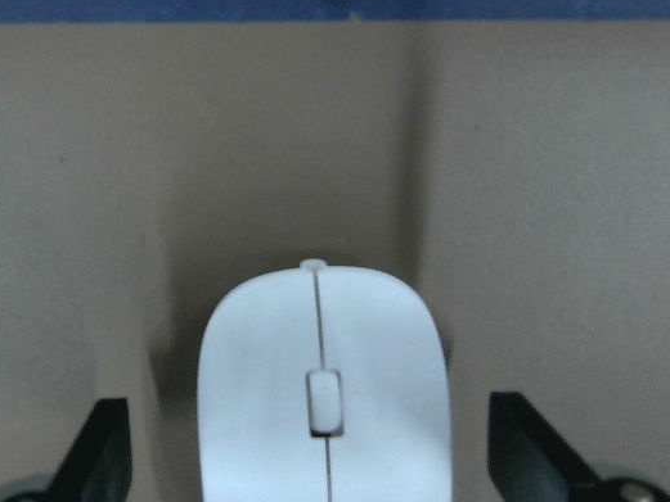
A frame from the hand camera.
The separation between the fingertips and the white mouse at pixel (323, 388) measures 3 cm.
